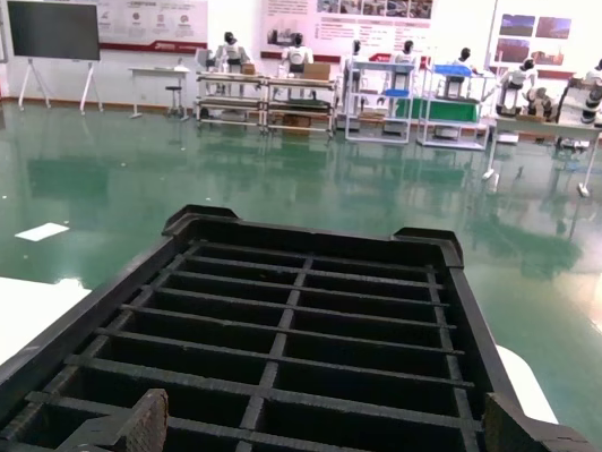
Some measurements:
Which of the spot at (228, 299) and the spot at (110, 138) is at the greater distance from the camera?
the spot at (110, 138)
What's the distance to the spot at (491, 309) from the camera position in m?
2.20 meters
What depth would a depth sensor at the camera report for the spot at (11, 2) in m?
6.01 meters
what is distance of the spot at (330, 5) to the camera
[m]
5.94 meters
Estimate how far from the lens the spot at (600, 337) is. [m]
2.04 meters
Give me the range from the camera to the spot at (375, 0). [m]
5.87 meters
